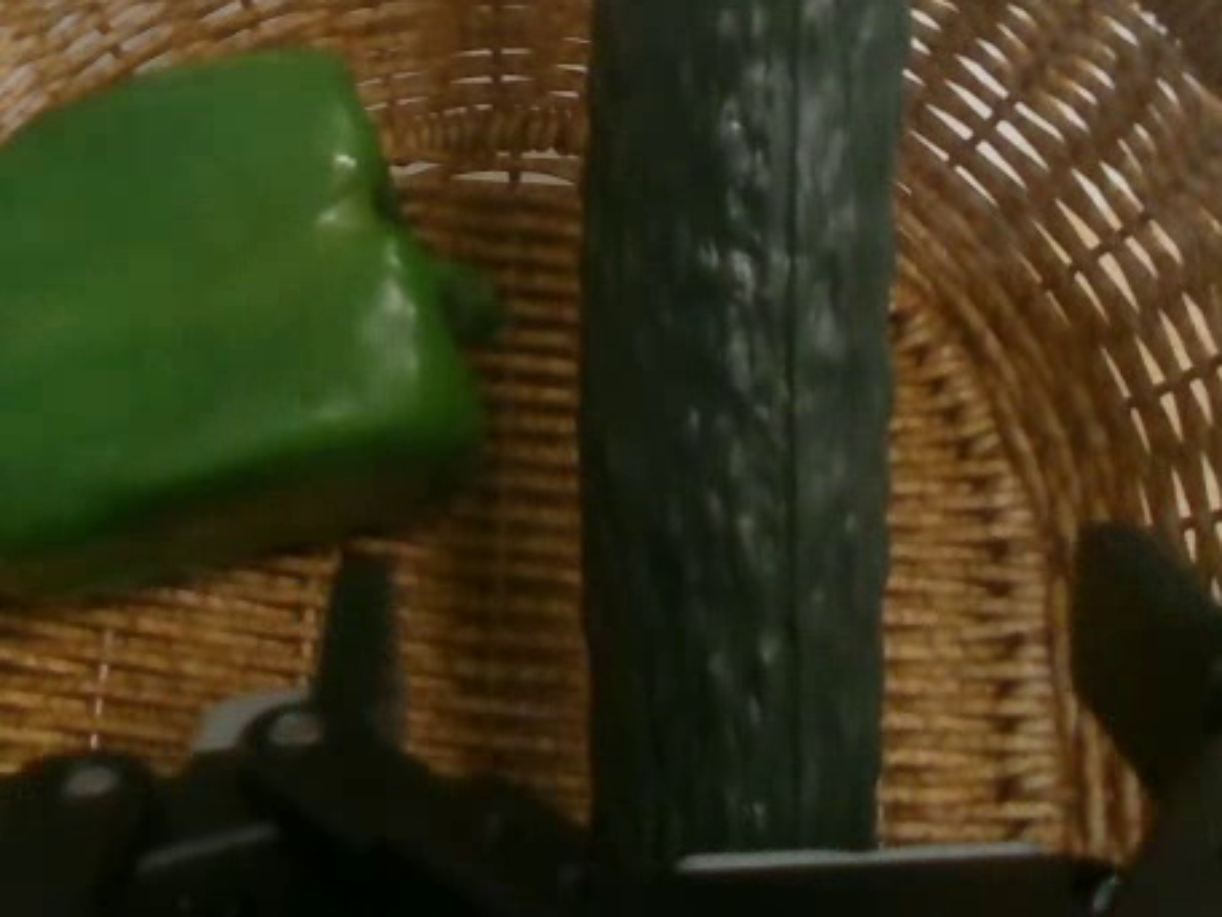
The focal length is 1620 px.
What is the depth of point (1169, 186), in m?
0.23
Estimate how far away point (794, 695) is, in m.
0.18
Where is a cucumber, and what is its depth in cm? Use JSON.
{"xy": [754, 274], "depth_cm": 18.5}
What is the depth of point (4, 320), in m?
0.22
